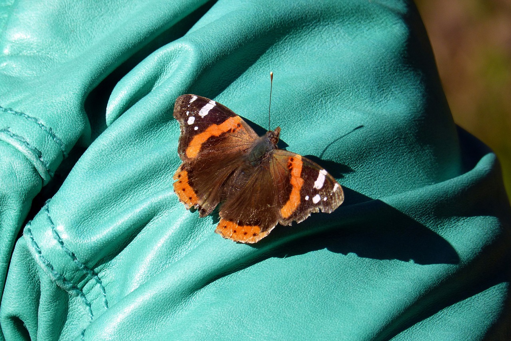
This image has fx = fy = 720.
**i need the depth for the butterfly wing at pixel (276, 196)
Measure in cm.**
about 21.2 cm

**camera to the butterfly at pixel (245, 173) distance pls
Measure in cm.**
about 22.5 cm

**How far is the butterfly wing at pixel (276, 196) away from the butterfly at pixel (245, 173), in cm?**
about 1.7 cm

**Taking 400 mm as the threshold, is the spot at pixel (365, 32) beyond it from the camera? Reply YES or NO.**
NO

